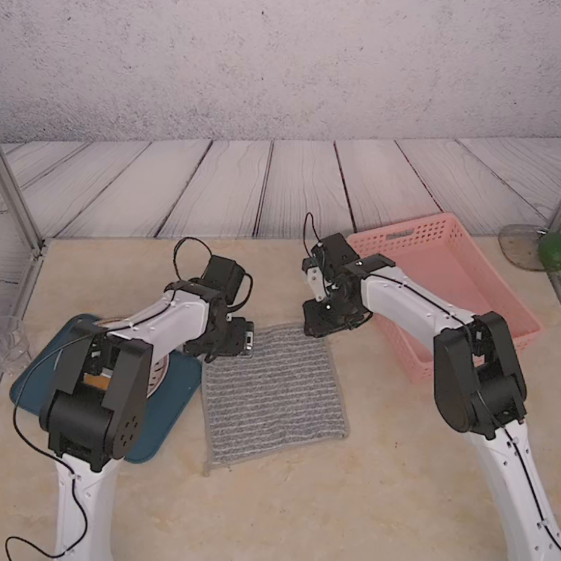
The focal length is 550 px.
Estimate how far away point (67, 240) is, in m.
1.261
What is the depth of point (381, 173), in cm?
113.7
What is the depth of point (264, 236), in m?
1.268
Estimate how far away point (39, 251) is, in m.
1.253
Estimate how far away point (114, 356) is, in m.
0.599
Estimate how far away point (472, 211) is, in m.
1.221
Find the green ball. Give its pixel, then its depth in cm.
(556, 250), 116.4 cm
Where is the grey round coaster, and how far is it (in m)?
(522, 244), 1.229 m
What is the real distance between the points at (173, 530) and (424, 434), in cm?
44.4
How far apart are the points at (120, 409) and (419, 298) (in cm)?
40.5
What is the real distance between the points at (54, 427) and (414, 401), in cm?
64.0
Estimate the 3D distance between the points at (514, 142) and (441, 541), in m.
0.756
